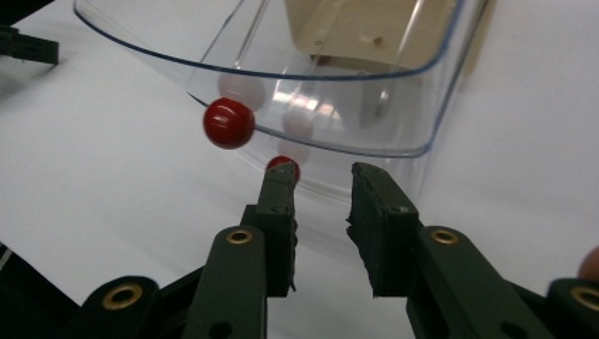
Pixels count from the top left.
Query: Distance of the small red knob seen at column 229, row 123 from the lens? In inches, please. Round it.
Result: 4
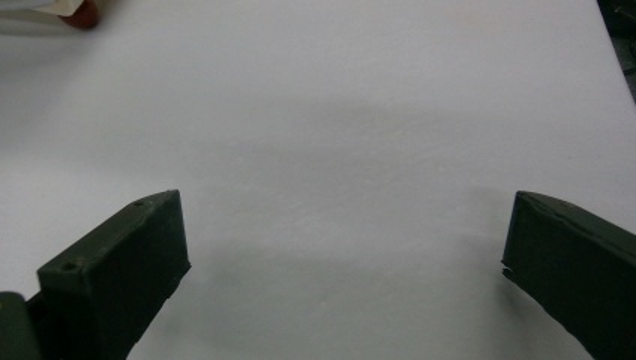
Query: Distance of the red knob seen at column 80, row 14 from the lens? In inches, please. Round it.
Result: 6
